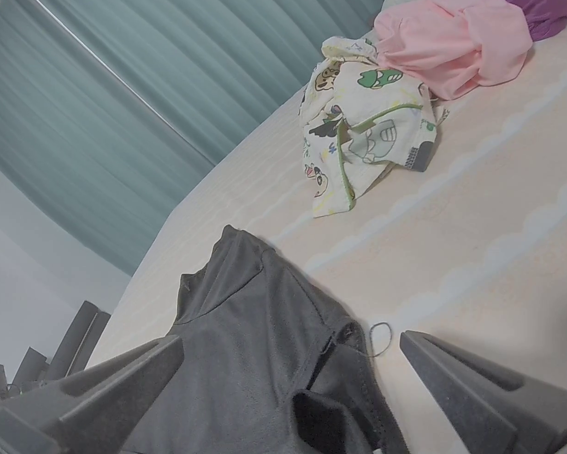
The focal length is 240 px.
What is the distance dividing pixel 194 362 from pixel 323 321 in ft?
0.524

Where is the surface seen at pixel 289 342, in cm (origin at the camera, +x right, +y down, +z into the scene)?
(0.4, 8.0, 15.8)

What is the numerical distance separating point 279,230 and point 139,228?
212.7 cm

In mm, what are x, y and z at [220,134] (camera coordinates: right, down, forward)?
(-429, -618, 1521)

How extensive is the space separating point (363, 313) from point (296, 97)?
1.020 meters

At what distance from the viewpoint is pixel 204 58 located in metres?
1.228

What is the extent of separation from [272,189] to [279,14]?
4.512ft

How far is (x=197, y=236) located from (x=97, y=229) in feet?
6.704

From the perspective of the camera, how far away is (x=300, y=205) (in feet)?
0.949

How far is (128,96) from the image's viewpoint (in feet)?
4.291

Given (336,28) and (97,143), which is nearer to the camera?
(336,28)

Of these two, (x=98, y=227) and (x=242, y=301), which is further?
(x=98, y=227)

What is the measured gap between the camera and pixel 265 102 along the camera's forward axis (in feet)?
4.616

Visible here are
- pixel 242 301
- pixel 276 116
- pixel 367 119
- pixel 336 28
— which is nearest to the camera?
pixel 367 119

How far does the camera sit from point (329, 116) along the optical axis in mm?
312

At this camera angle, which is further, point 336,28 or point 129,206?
point 129,206

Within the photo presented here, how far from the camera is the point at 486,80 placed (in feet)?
0.551

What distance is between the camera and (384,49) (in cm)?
19.7

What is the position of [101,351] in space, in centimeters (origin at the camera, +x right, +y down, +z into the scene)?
(-58.1, 40.0, 60.0)

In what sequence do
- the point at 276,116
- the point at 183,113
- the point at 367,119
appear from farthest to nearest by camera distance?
1. the point at 183,113
2. the point at 276,116
3. the point at 367,119

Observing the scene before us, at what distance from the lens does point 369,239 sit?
17.8cm

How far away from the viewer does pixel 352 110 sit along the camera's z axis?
0.697ft

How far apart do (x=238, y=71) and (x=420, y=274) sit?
61.36 inches
